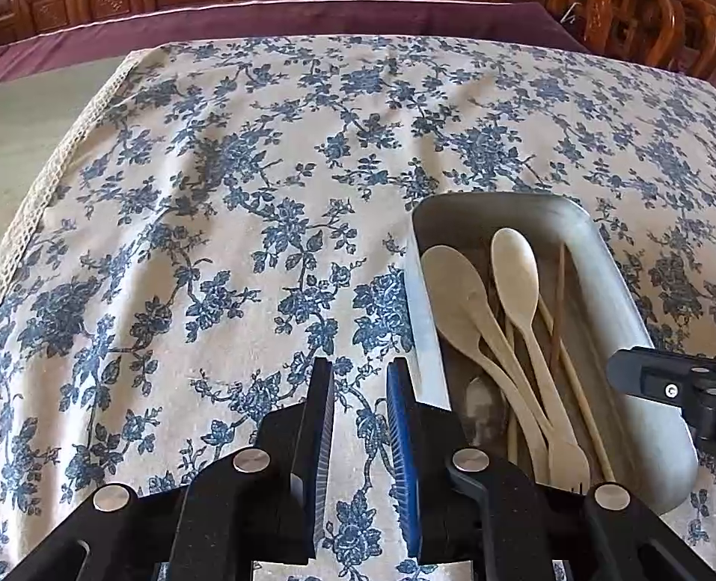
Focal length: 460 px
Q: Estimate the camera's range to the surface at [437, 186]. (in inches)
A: 14.4 in
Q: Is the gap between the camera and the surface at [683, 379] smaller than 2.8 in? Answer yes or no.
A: no
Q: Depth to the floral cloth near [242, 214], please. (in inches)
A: 13.3 in
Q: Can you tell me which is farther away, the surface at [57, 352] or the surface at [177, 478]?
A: the surface at [57, 352]
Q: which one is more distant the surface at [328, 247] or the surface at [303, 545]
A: the surface at [328, 247]
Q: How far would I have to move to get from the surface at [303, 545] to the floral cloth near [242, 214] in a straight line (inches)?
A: 11.8 in
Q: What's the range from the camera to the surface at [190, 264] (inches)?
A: 12.1 in
